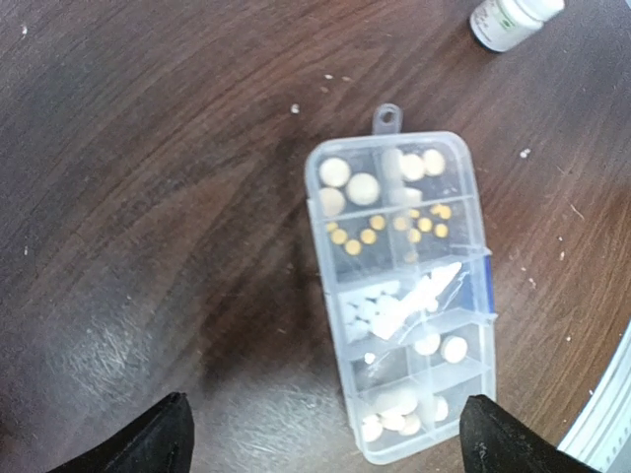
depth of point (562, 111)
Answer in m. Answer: 0.164 meters
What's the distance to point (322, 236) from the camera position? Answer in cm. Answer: 11.6 centimeters
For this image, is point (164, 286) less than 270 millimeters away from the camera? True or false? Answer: true
